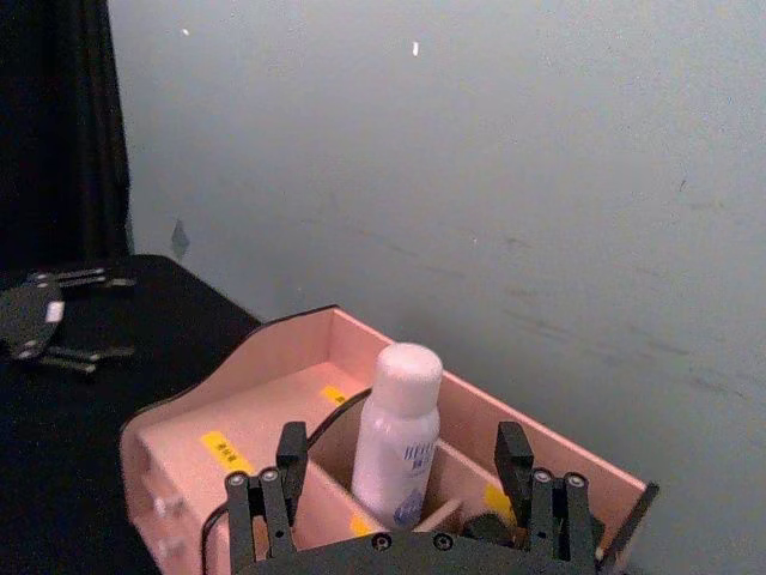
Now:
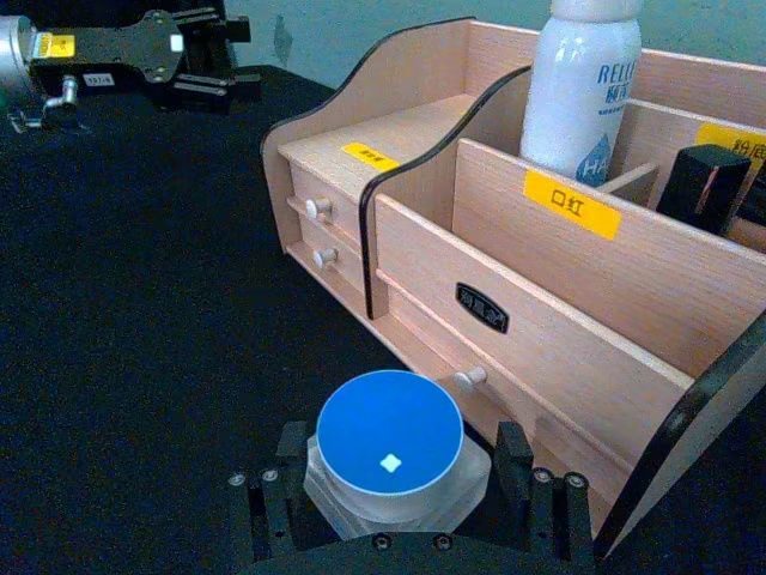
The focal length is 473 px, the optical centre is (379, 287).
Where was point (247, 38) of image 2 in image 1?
[130, 297]
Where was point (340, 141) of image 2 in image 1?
[201, 428]
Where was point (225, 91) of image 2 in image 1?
[94, 367]
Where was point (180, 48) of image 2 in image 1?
[57, 316]
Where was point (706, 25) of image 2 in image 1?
[511, 341]
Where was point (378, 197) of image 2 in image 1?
[221, 528]
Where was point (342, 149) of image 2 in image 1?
[201, 439]
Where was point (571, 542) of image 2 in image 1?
on the gripper
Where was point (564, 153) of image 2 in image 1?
[383, 501]
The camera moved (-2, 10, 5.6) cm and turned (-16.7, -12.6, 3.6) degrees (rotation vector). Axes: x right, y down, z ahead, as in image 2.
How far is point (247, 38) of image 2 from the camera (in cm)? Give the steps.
In image 1: (130, 297)
Lens distortion: small
With the camera's turn undone = (130, 297) rotated by (16.7, 12.6, -3.6) degrees = (243, 173)
Shift in y = 173 - 38 = 135 px
Pixels from centre = 173 - 287 = -114 px
Depth = (focal length · move down - pixels from centre · move ahead) / shift = (473 · 10 - (-114) · 5.6) / 135 = (4730 - (-638.4)) / 135 = 5368.4 / 135 = 39.8 cm
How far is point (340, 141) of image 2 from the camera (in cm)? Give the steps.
In image 1: (201, 428)
Lens distortion: small
With the camera's turn undone = (201, 428) rotated by (16.7, 12.6, -3.6) degrees = (322, 289)
Shift in y = 289 - 141 = 148 px
Pixels from centre = 289 - 287 = 2 px
Depth = (focal length · move down - pixels from centre · move ahead) / shift = (473 · 10 - 2 · 5.6) / 148 = (4730 - 11.2) / 148 = 4718.8 / 148 = 31.9 cm
